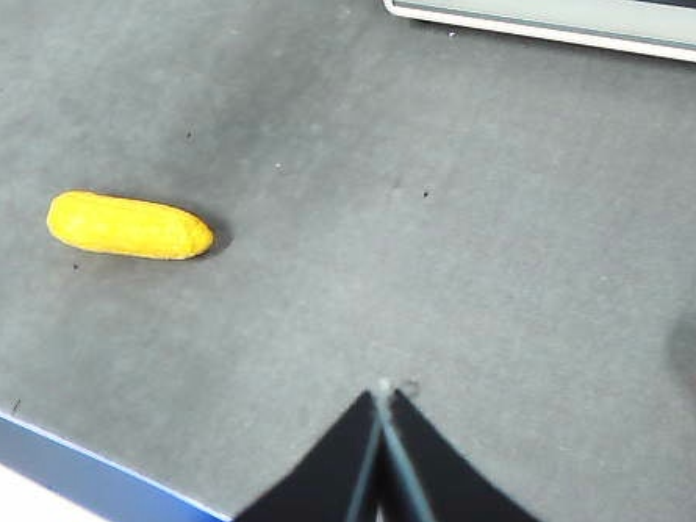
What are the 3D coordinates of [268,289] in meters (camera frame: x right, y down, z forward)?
(-0.057, 0.021, 0.511)

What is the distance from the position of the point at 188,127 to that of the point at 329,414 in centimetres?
28.5

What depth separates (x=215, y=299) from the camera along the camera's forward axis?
0.519 meters

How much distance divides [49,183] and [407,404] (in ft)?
1.838

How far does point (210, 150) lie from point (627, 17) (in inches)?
13.02

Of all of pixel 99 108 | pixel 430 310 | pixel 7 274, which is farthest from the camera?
pixel 99 108

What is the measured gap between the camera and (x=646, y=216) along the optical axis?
463mm

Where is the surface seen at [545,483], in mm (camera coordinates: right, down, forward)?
(115, 130, 405)

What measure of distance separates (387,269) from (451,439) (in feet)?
0.419

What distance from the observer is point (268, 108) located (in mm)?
591

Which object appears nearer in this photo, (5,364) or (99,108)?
(5,364)

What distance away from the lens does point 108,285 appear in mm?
549

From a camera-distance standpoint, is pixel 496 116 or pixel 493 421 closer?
pixel 493 421

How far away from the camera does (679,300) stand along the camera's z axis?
432 millimetres

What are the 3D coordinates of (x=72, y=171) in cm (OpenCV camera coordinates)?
(-23.2, -7.6, 61.2)

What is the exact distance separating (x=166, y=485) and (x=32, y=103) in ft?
1.274

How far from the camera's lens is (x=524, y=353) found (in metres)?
0.442

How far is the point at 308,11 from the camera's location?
2.068ft

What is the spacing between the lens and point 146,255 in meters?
0.529

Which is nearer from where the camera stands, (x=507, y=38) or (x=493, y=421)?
(x=493, y=421)

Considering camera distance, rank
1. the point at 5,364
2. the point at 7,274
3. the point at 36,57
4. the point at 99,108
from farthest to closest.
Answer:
the point at 36,57, the point at 99,108, the point at 7,274, the point at 5,364

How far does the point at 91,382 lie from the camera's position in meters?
0.514

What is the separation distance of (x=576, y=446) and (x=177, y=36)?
49.4 cm
